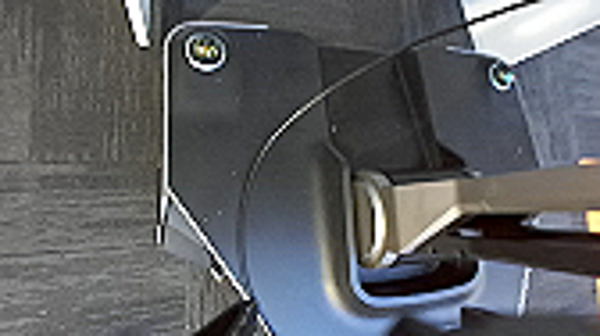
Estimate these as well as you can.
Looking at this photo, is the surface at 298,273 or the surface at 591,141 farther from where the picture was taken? My answer is the surface at 591,141.
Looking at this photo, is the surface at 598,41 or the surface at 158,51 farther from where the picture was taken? My answer is the surface at 598,41.
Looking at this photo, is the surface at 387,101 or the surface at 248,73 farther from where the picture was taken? My answer is the surface at 387,101.
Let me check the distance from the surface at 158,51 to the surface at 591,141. Around 134.6 centimetres.
